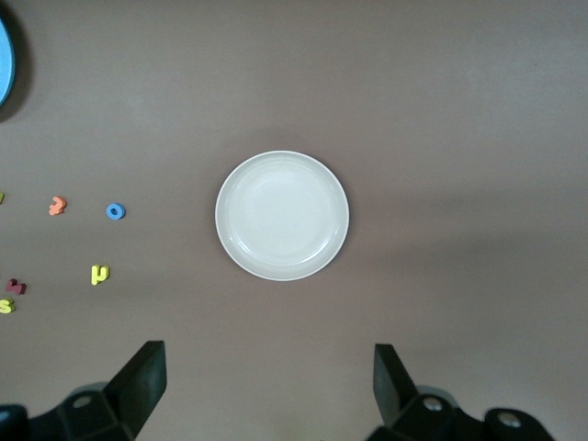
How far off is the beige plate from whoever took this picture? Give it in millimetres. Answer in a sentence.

By my estimate, the beige plate is 548 millimetres from the camera.

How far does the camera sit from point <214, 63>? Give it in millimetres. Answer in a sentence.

By my estimate, point <214, 63> is 506 millimetres from the camera.

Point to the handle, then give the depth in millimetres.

I'd need a view that shows the handle, and this one doesn't.

